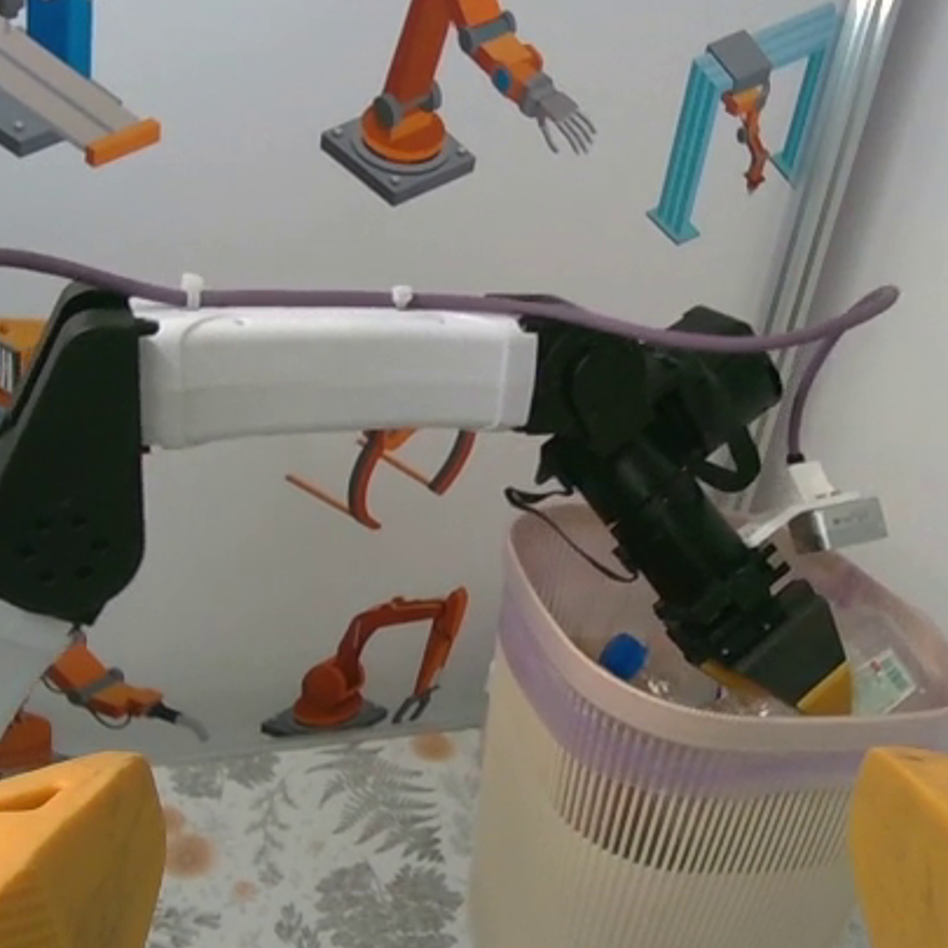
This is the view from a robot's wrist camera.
The gap from the gripper tips to the bin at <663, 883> is around 44.7 centimeters.
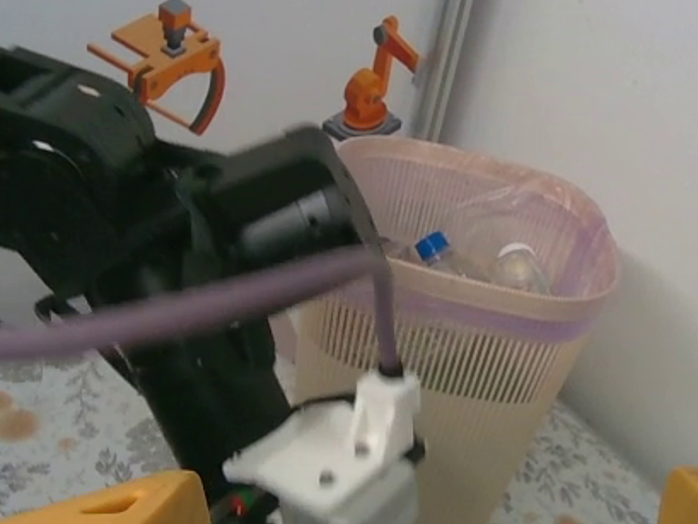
The gap from the gripper tips to the bin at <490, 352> is around 39.5 centimeters.
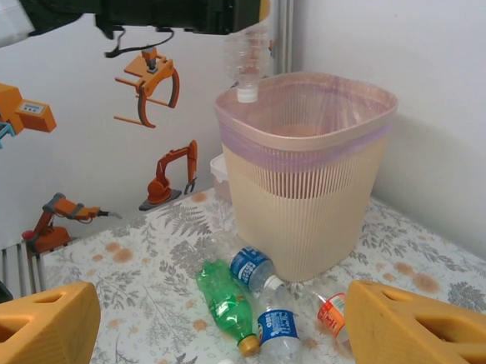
The gap from the gripper tips to the blue label at <275, 322> is around 41.9 centimeters.
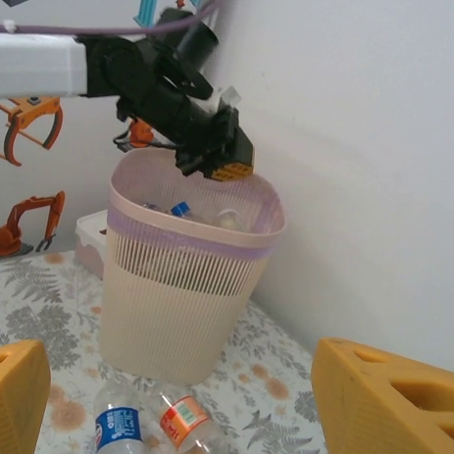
The gap from the gripper tips to the bin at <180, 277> is around 41.9 centimeters.
